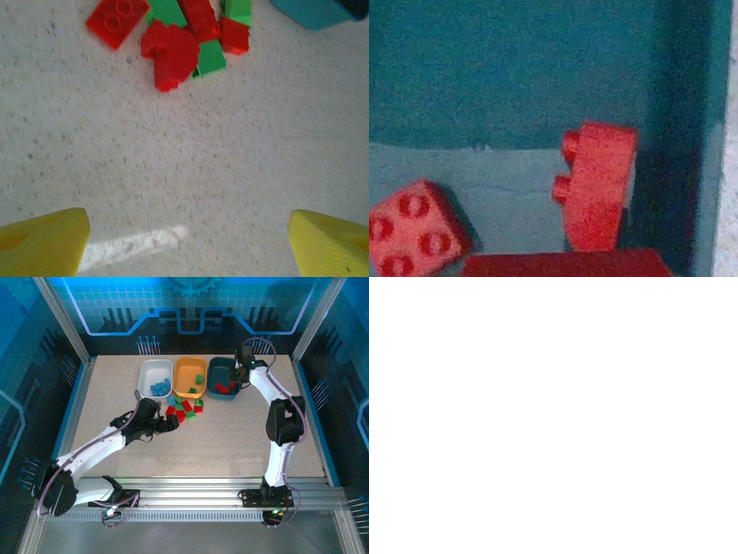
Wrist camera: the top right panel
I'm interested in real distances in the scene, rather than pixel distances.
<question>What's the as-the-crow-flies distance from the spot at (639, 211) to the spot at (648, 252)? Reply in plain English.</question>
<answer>That's roughly 12.0 centimeters.</answer>
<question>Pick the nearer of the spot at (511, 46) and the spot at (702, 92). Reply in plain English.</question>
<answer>The spot at (702, 92), it seems.</answer>
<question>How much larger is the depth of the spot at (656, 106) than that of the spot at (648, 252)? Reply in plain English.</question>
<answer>Depth difference is 12.6 centimeters.</answer>
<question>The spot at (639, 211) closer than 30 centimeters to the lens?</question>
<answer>yep</answer>
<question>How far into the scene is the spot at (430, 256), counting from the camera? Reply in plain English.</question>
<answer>Close to 19.5 centimeters.</answer>
